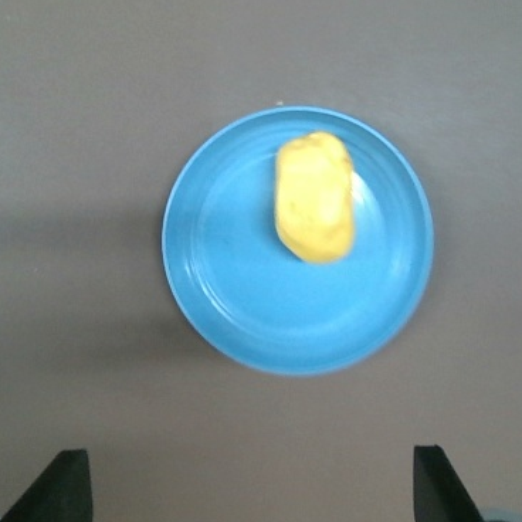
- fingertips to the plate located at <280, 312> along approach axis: 25.9 cm
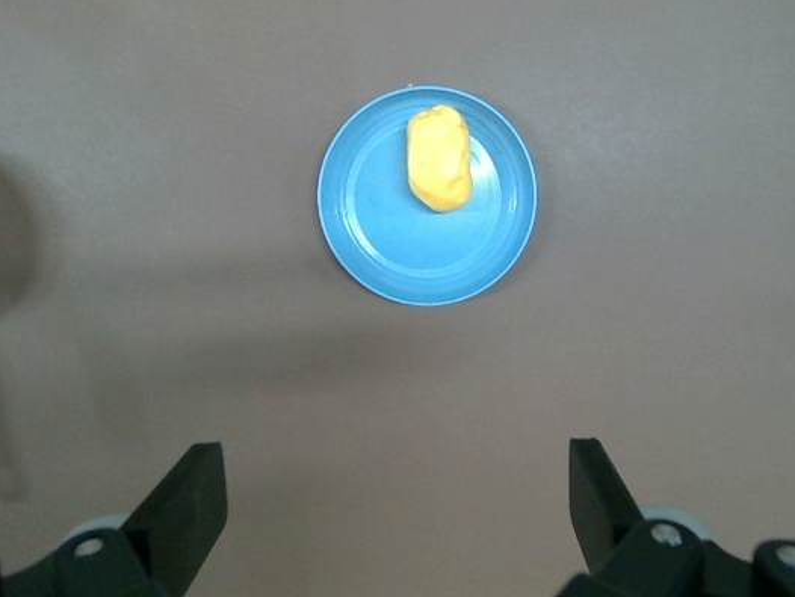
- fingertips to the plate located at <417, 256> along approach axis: 38.4 cm
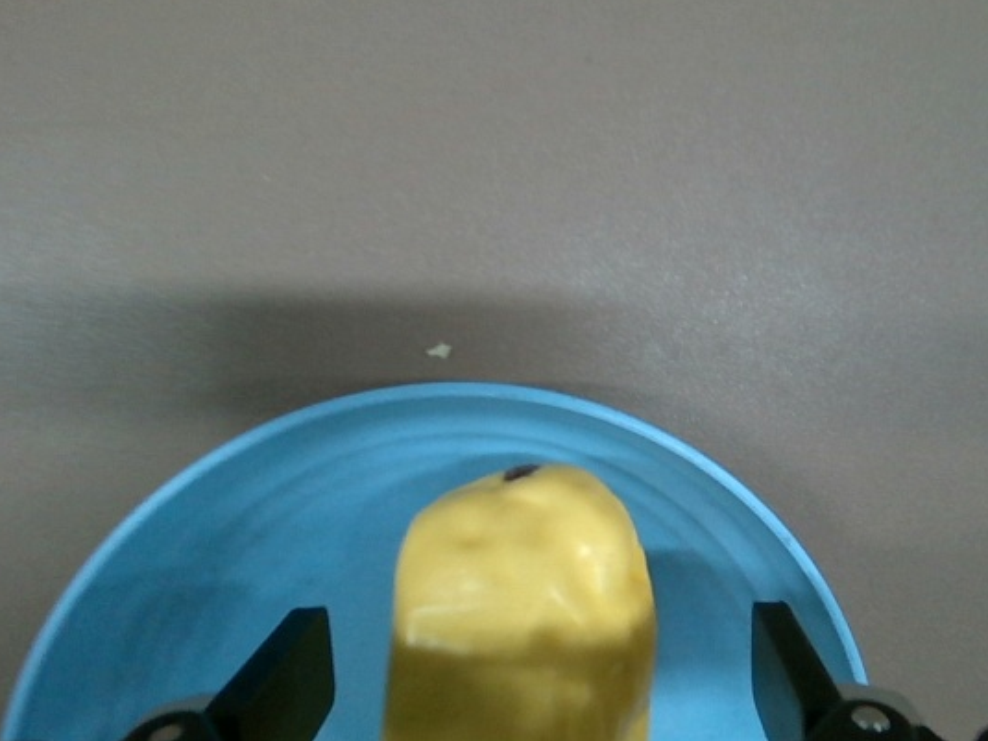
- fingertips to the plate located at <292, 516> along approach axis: 0.9 cm
